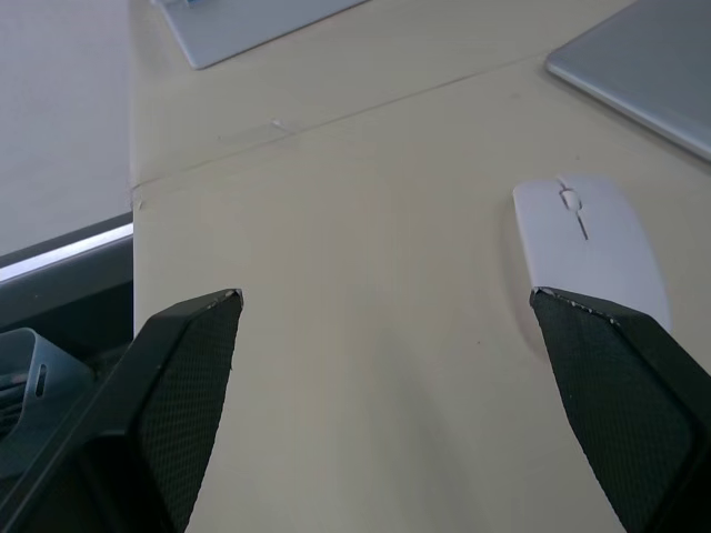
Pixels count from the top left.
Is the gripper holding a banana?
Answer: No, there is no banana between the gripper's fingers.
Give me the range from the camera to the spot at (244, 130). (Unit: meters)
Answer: 0.387 m.
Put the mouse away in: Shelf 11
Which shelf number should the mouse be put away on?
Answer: Shelf 11
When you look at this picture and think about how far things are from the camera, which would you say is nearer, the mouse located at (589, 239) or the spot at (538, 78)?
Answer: The mouse located at (589, 239).
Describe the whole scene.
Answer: Two dark gripper fingers reach over a pale cream tabletop with a thin seam running across it. A white computer mouse sits on the right, with part of a flat grey object with a rounded corner above it and another flat pale grey piece at the top left. Past the left edge of the table there is a pale surface and a grey container.
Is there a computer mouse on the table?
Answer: Yes, there is.
